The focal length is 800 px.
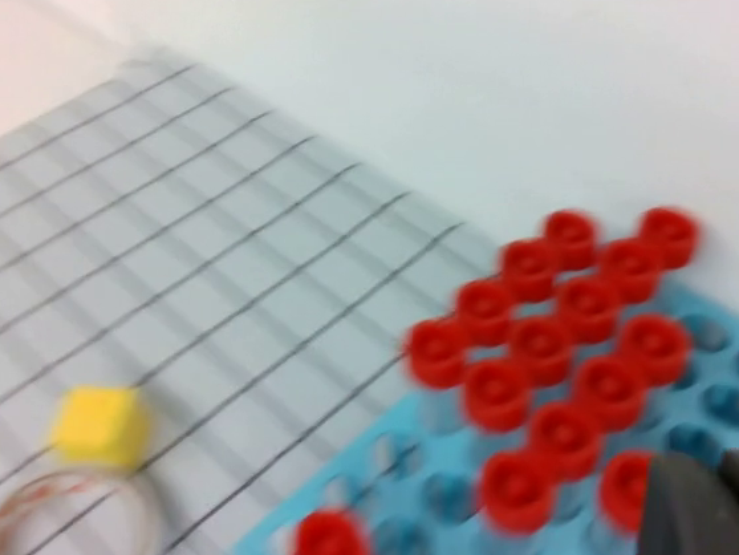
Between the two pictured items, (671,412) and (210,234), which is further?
(210,234)

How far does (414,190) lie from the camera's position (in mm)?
554

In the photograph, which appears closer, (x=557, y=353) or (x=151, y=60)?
(x=557, y=353)

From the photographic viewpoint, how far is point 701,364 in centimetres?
40.0

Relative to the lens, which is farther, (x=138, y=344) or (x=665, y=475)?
(x=138, y=344)

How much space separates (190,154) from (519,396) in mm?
375

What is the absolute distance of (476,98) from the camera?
1.450ft

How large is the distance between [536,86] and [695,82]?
0.084 metres

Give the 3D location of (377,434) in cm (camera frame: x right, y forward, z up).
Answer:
(0.4, 40.1, -7.9)

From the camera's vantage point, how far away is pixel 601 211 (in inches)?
16.70

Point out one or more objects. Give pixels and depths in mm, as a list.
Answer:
- caps (549, 357): 353 mm

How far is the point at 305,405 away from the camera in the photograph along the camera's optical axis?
458 millimetres

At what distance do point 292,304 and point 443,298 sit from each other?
0.316 ft

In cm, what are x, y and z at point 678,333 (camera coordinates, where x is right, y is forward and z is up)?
(13.4, 34.8, -2.5)

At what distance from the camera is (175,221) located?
0.568 meters

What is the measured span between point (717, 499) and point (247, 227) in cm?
48.5

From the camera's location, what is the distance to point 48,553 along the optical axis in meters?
0.407

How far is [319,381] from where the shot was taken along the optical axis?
46.9 centimetres
